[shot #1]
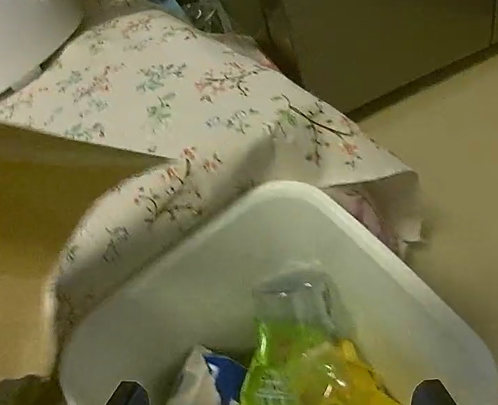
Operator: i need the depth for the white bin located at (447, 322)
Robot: The depth is 217 mm.
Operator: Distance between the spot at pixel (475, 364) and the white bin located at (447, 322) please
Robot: Straight line: 30 mm.
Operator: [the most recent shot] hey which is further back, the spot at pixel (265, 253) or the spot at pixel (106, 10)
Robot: I think the spot at pixel (106, 10).
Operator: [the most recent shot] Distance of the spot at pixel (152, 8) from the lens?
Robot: The depth is 491 mm.
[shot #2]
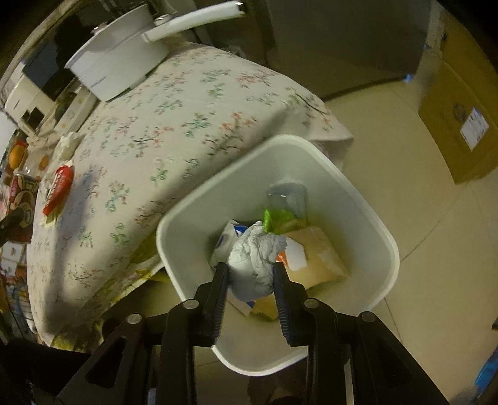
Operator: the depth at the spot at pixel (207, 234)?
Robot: That's 312 mm.
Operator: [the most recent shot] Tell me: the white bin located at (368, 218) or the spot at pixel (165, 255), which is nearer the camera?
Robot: Closer: the white bin located at (368, 218)
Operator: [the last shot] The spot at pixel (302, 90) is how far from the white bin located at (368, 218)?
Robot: Straight line: 164 mm.
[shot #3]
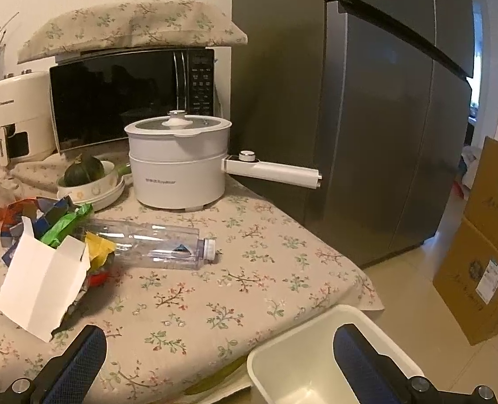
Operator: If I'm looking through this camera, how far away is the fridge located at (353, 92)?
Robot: The fridge located at (353, 92) sits about 557 mm away.
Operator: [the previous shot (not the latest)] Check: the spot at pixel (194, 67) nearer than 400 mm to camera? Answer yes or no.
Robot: yes
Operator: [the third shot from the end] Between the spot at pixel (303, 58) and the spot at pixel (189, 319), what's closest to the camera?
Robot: Looks like the spot at pixel (189, 319).
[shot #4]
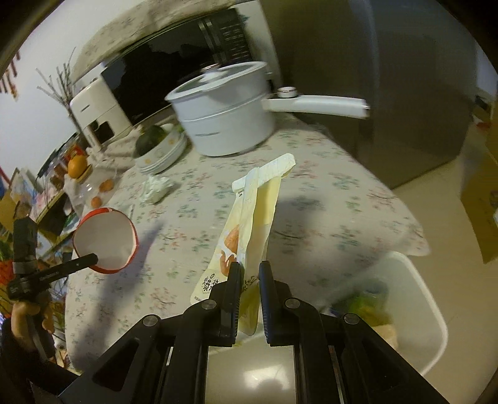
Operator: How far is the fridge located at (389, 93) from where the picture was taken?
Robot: Approximately 275 mm.
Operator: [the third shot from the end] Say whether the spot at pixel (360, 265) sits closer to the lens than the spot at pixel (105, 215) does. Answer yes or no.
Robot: no
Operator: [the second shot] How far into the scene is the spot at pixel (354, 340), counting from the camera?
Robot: Roughly 60 mm.
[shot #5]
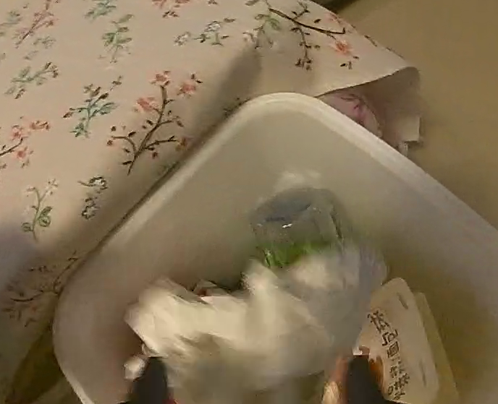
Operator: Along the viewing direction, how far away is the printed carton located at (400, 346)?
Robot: I'd say 255 mm.
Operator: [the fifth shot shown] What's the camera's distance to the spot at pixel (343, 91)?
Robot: It's about 289 mm away.
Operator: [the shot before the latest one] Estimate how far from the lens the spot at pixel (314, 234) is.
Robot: Roughly 257 mm.
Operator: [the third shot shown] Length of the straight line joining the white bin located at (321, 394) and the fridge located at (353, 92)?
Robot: Roughly 654 mm.
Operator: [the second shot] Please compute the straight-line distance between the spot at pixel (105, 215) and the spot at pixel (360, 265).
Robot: Close to 338 mm.
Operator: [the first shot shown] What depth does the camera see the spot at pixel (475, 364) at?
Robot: Roughly 198 mm from the viewpoint.
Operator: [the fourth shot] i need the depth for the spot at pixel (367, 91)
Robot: Close to 300 mm.
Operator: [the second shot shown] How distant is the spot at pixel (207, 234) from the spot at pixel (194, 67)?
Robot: roughly 304 mm
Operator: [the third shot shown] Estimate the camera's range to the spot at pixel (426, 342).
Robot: That's 631 mm.
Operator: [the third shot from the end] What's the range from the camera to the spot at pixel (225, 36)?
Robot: Looks like 643 mm.
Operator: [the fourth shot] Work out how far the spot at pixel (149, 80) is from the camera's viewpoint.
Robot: Depth: 398 mm.
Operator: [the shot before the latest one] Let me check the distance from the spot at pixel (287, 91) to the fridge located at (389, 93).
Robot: Best guess: 245 mm.
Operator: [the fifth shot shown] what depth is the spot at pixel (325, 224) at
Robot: About 319 mm.
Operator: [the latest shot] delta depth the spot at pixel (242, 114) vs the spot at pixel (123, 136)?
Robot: The spot at pixel (242, 114) sits 42 mm further back.
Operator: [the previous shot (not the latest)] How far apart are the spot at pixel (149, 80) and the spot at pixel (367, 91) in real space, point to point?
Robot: I get 585 mm.
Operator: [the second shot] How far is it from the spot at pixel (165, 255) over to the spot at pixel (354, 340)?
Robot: They're about 209 mm apart.
